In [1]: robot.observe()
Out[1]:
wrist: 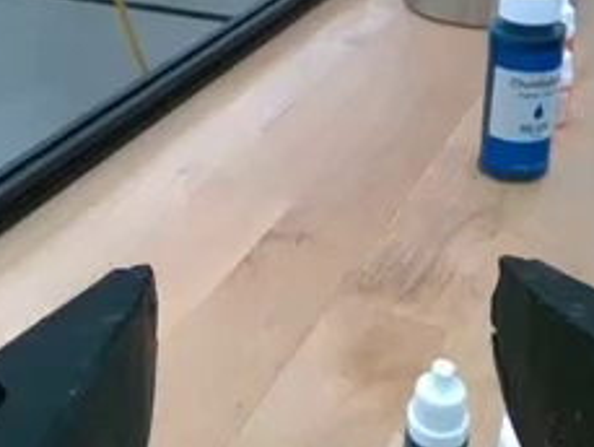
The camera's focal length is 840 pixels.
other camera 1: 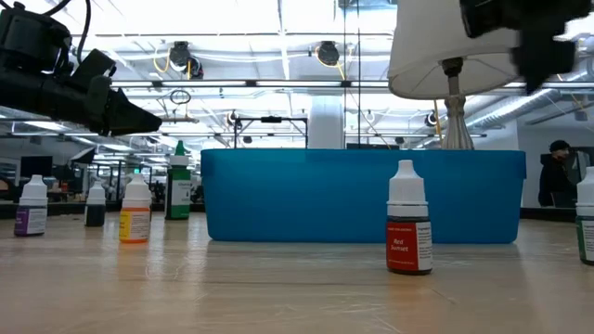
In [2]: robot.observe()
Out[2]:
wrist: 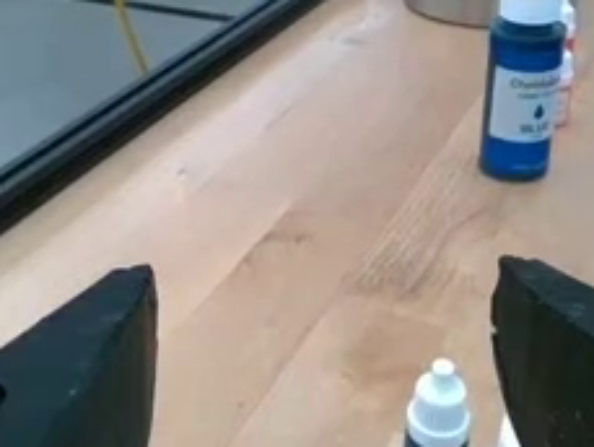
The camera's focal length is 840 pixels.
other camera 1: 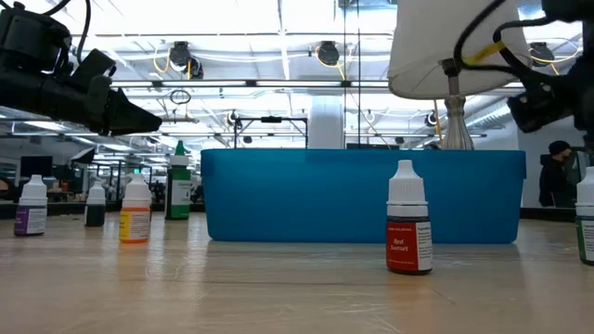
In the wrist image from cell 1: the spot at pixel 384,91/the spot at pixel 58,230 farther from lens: the spot at pixel 384,91
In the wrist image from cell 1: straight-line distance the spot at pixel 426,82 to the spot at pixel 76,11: 2.196 metres
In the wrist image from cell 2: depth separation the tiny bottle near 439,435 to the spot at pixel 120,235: 0.129 metres
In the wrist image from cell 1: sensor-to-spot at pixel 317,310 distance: 0.331 metres
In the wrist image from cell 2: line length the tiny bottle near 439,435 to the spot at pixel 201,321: 0.113 metres
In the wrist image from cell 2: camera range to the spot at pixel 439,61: 0.530 metres
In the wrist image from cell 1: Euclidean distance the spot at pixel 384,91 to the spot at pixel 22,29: 2.127 metres
